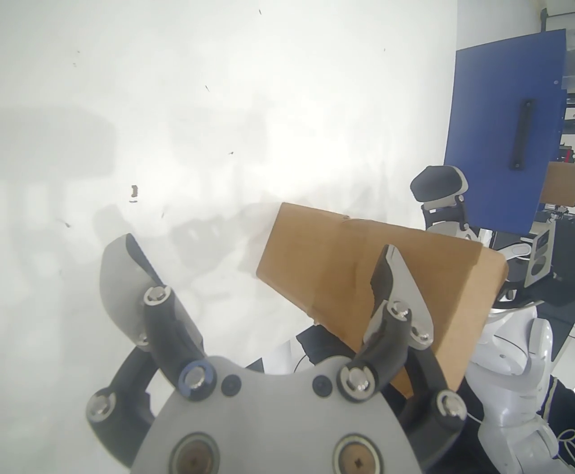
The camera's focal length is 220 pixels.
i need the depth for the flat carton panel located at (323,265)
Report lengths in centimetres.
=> ~16.4 cm
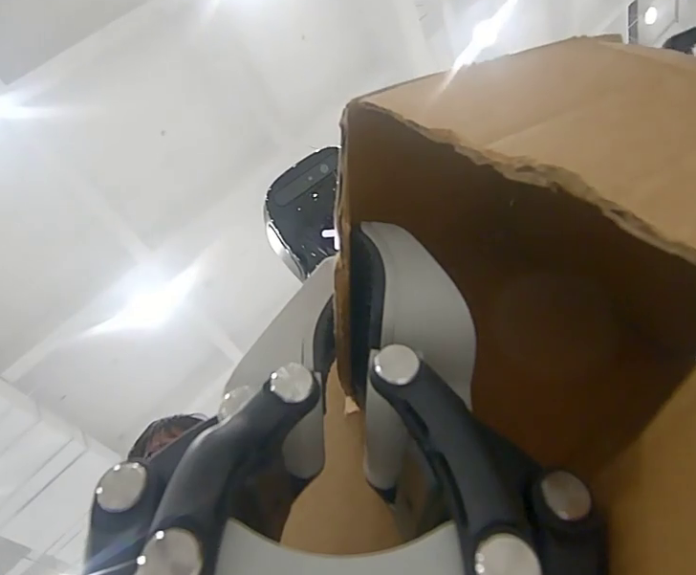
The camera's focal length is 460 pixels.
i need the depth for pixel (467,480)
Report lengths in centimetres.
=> ~6.8 cm
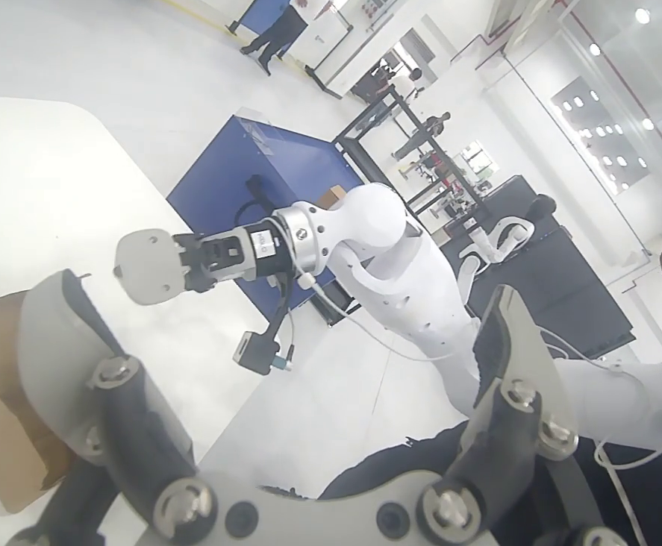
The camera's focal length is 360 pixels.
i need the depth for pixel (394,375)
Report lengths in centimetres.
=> ~242.3 cm
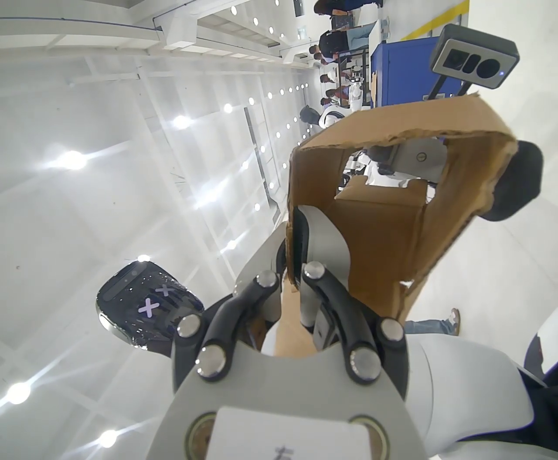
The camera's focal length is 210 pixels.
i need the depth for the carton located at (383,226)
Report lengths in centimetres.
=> ~16.8 cm
